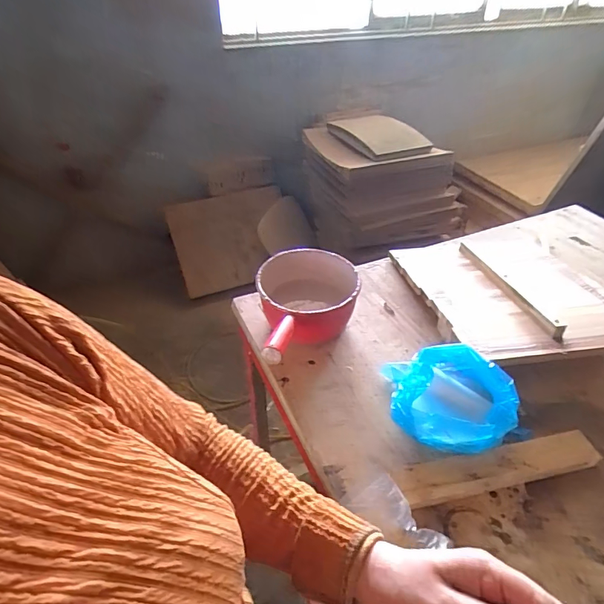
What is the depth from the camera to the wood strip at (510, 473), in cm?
61.0
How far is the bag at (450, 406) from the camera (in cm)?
66.4
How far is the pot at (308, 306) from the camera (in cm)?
78.1
